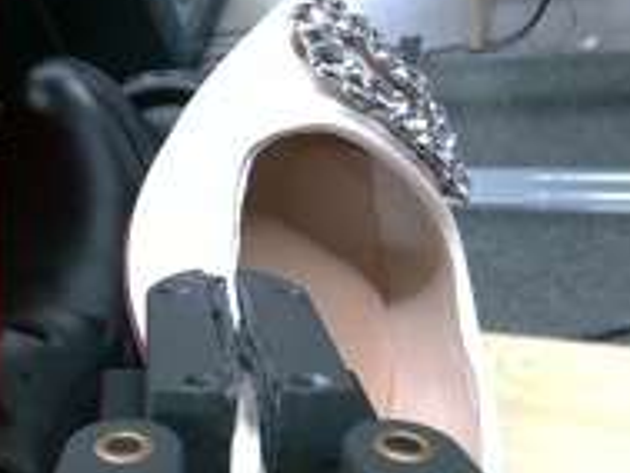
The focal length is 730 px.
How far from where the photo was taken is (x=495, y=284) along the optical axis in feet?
4.14

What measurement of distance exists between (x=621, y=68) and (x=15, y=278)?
143.0 cm

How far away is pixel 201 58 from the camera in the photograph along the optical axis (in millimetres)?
1777

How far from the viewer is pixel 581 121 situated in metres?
1.44

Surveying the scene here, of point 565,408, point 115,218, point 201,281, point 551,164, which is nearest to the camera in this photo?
point 201,281

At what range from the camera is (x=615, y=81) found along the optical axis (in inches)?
58.49

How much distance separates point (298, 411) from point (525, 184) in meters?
1.35

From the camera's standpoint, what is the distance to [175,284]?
115 millimetres

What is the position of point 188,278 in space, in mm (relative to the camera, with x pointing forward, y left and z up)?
(120, 21, -7)

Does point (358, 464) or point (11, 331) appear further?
point (11, 331)

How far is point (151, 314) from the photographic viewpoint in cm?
9.9

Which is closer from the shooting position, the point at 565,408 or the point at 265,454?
the point at 265,454

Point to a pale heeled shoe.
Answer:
(321, 208)

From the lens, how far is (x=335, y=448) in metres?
0.08

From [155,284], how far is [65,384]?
0.16 m

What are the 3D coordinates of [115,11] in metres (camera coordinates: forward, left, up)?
(1.474, 0.412, 0.464)

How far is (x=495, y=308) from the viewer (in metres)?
1.23

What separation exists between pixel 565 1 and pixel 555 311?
29.75 inches
